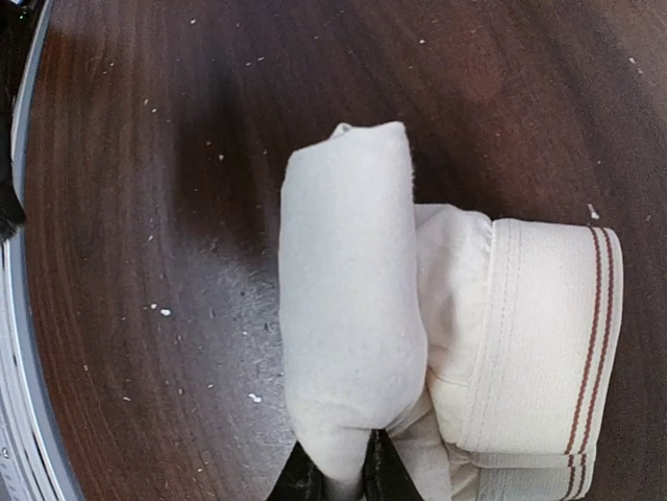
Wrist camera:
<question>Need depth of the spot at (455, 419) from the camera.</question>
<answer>7.3 centimeters</answer>
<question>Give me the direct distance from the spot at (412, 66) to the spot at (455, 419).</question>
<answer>11.2 centimeters</answer>
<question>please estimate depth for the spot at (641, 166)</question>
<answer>8.9 centimeters</answer>
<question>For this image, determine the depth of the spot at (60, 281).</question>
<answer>15.2 centimeters</answer>
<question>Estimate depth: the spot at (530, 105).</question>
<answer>10.1 centimeters</answer>
